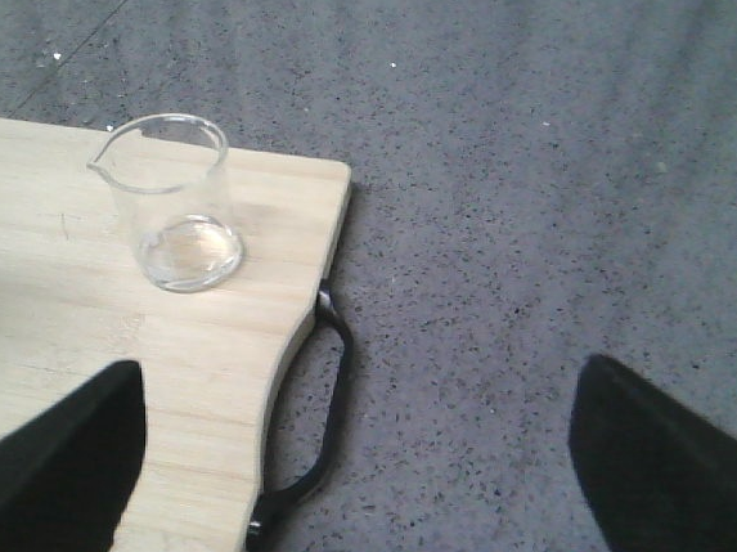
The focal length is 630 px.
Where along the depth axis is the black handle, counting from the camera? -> It's 8.3 inches away.
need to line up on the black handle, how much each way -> I'd say 1.3 inches left and 3.5 inches down.
